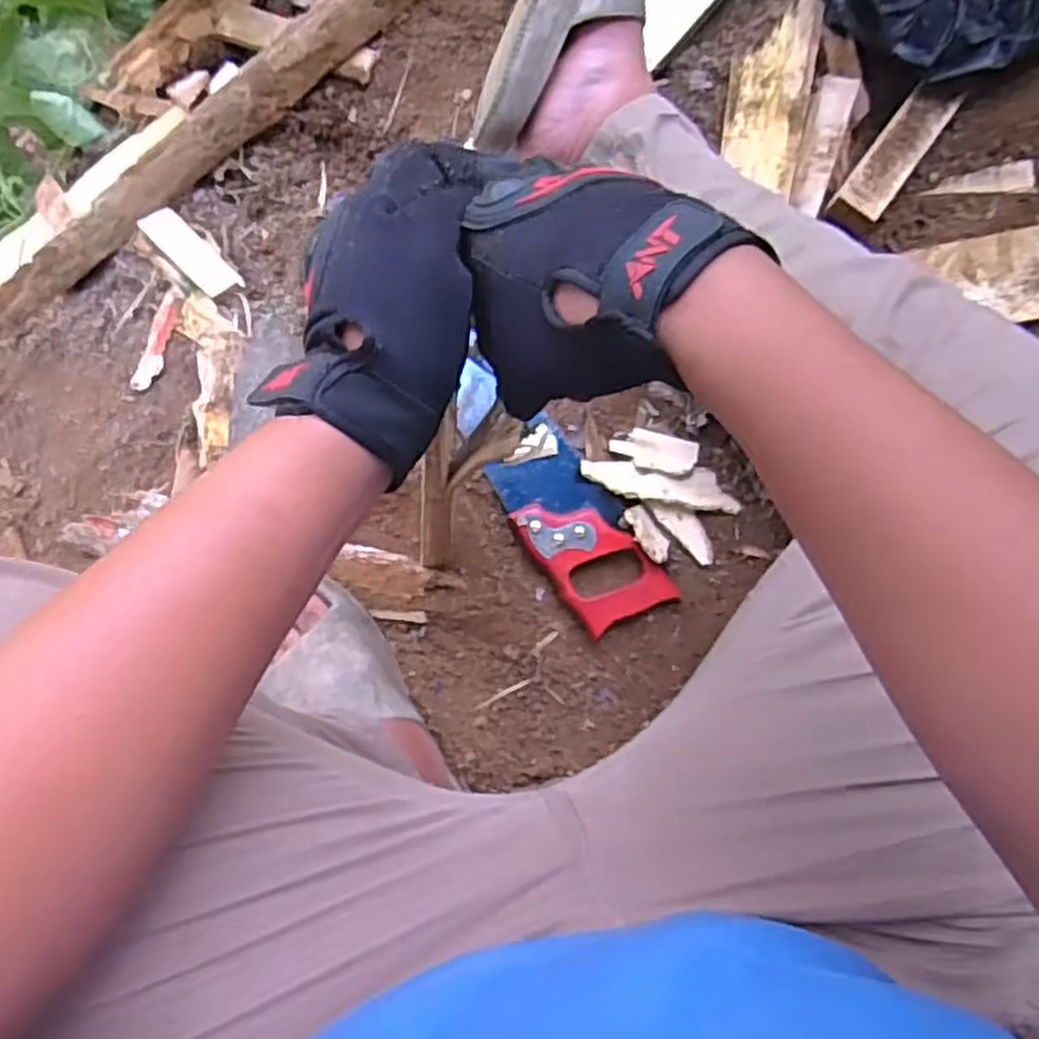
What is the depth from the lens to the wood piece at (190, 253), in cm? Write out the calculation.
Edge pixels: (149, 215), (229, 289)
Real size across the view ≈ 11.0 cm
Apparent size = √((229 − 149)² + (289 − 215)²) = 109 px
Focal length ≈ 810 px
Depth = focal length × real size ÷ apparent size = 810 × 11.0 ÷ 109 = 81.7 cm
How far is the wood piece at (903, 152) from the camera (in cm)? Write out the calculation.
Edge pixels: (957, 94), (853, 233)
Real size across the view ≈ 16.1 cm
Apparent size = √((957 − 853)² + (233 − 94)²) = 174 px
Depth = focal length × real size ÷ apparent size = 810 × 16.1 ÷ 174 = 74.9 cm
